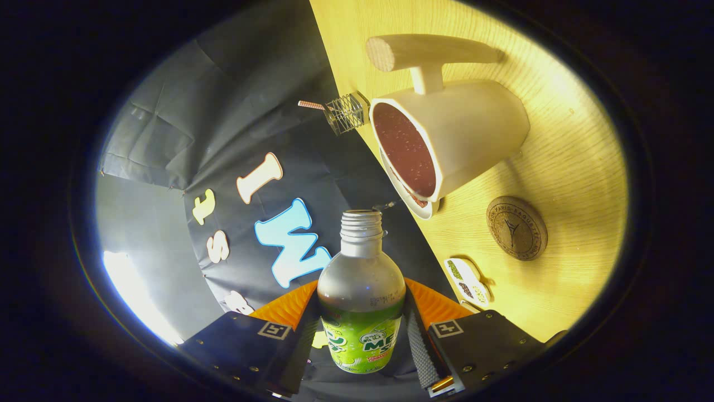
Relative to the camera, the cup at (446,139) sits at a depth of 7 cm.
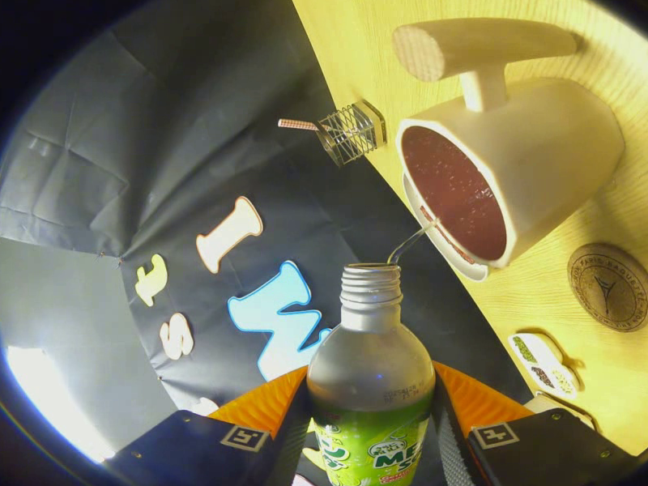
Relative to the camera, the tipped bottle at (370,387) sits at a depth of 9 cm.
